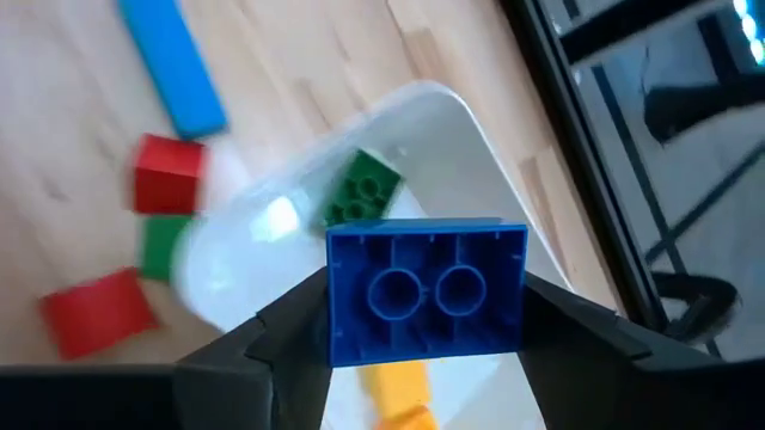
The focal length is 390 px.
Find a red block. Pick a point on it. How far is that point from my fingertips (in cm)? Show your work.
Where the fingertips would meet: pixel (425, 282), depth ≈ 10.9 cm
Red block: pixel (97, 312), depth ≈ 16.7 cm
Ahead = object depth - fingertip depth = 16.7 - 10.9 = 5.8 cm
Right of the fingertips ≈ -13.7 cm
Down from the fingertips ≈ 2.3 cm
Straight-line distance = sqrt(ahead^2 + right^2 + down^2) = sqrt(5.8^2 + (-13.7)^2 + 2.3^2) = 15.1 cm
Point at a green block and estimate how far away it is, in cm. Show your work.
Pixel: (163, 227)
Opposite edges: (147, 278), (170, 215)
Span in pixels = sqrt((170 - 147)^2 + (278 - 215)^2) = 67 px
True span ≈ 3.2 cm
Distance from the camera = focal length * true span / span in pixels = 390 * 3.2 / 67 = 18.6 cm
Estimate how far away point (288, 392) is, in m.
0.067
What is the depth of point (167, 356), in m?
0.193
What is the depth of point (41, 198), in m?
0.176
